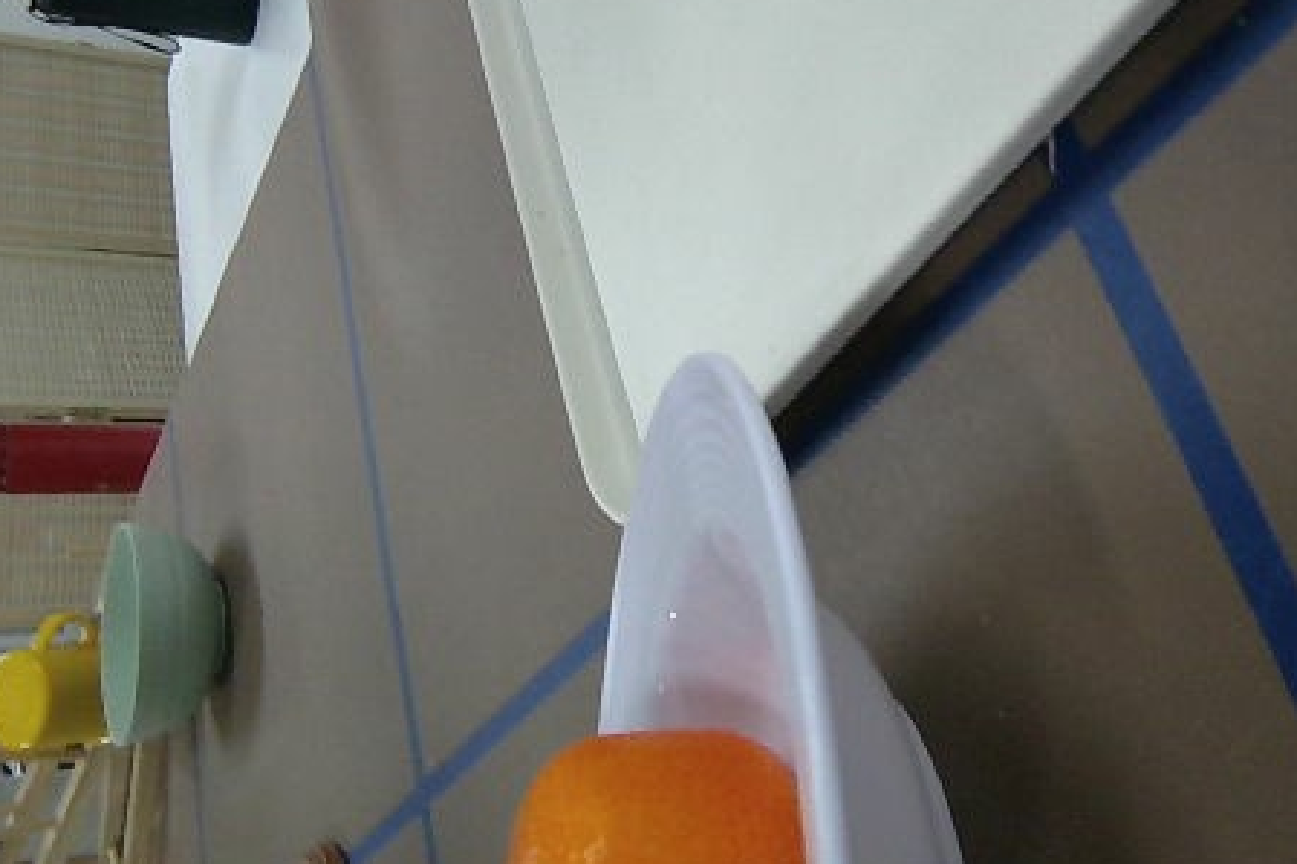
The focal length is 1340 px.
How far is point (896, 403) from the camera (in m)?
0.30
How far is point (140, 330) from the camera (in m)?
2.02
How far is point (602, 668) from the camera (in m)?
0.41
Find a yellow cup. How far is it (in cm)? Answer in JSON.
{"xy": [38, 689], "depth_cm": 88.7}
